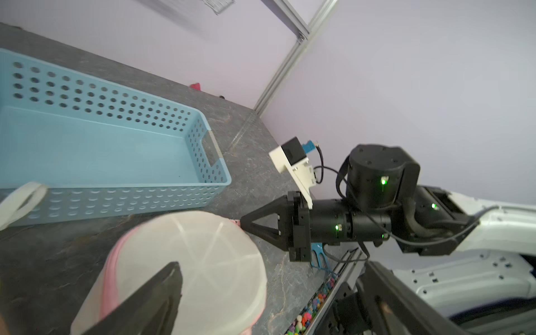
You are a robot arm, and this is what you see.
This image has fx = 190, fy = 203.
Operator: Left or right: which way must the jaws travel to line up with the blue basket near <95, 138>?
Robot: left
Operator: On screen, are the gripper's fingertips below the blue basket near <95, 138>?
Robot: yes
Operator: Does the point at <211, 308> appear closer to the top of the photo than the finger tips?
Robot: no
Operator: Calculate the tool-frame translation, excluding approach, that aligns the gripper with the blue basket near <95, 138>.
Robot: 12.1 in left / 0.9 in down
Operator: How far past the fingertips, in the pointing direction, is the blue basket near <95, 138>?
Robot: approximately 9.9 in
